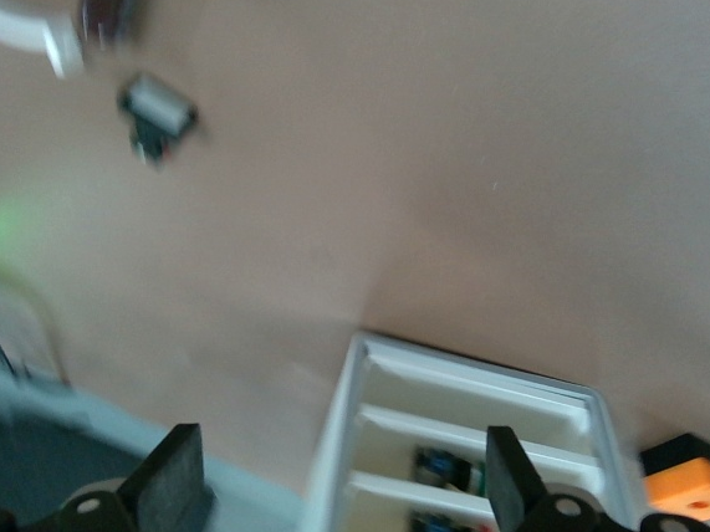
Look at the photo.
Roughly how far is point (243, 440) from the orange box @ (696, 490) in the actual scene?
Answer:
Somewhere around 607 millimeters.
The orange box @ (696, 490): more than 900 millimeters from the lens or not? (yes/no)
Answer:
No.
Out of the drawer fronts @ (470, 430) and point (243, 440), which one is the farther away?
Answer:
That's point (243, 440).
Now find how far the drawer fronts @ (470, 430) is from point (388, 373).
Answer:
approx 105 millimeters
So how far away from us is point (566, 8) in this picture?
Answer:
Close to 290 millimeters.
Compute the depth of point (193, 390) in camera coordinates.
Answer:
Somewhere near 678 millimeters.
